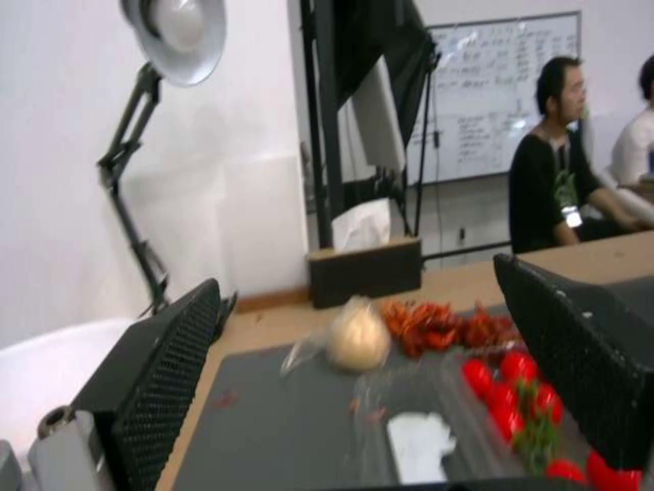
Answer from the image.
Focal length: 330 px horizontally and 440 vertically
At what distance from the camera does the spot at pixel (138, 462) appear?
About 7.4 centimeters from the camera.
Check whether the distance from the camera to the pale wrapped ball near (357, 336) is below 80 centimeters. True or false?
True.
Guess how far the spot at pixel (112, 208) is from the lens.
69.7 centimeters from the camera.
What distance separates the spot at pixel (202, 433) from the camera?
That's 36.9 centimeters.
How far does the pale wrapped ball near (357, 336) sit from the spot at pixel (465, 118)?
Looks like 251.5 centimeters.
Find the distance between the spot at pixel (436, 226) and the camera.
287.1 centimeters from the camera.
Where along the depth axis is the spot at pixel (465, 118), counting from the camera?
Somewhere near 254.5 centimeters.
